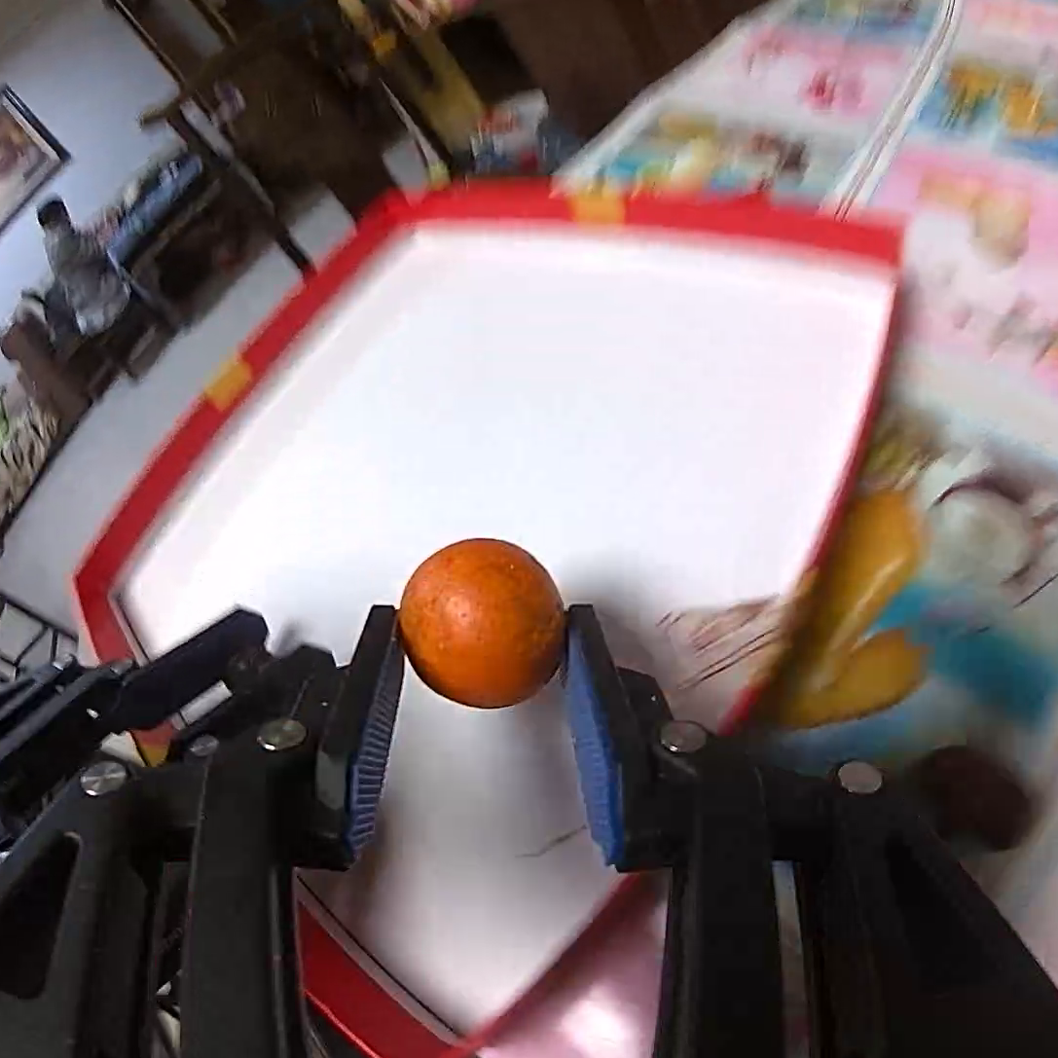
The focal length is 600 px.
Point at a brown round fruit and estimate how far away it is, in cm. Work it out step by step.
Position in the image: (481, 616)
Opposite edges: (481, 538), (481, 707)
Size in the image = 707 - 538 = 169 px
Real size: about 3.1 cm
Distance = focal length * real size / size in the image = 600 * 3.1 / 169 = 11.0 cm
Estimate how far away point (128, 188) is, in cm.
352.1
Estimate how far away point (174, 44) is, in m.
3.226
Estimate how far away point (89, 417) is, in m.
3.448
